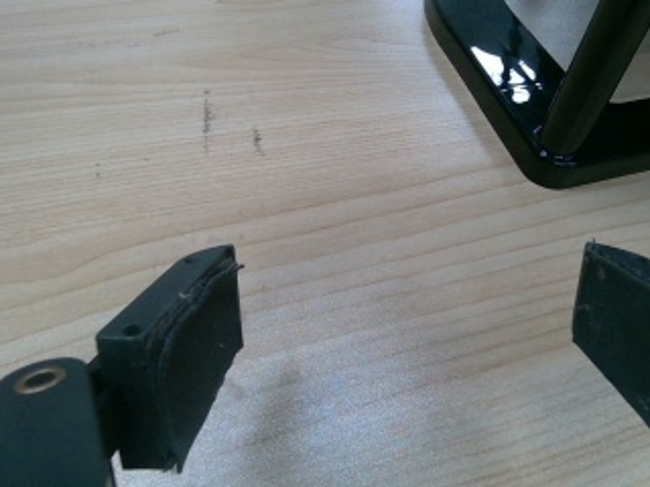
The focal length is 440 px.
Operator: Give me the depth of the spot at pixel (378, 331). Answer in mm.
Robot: Approx. 138 mm.
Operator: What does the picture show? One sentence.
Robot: Two black gripper fingers are held open above a pale wood-grain surface with a few dark marks, near the corner of a shiny black base.
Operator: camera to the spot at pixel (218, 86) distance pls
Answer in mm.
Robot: Approx. 211 mm.
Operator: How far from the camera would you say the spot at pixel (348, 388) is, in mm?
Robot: Approx. 128 mm.
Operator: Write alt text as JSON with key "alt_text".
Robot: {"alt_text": "Open black gripper jaws over a light wood-grain table, with part of a glossy black stand at the top right"}
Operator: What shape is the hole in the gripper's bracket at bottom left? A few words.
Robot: Round, seen as an oval
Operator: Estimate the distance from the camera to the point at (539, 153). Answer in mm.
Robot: Approx. 162 mm.
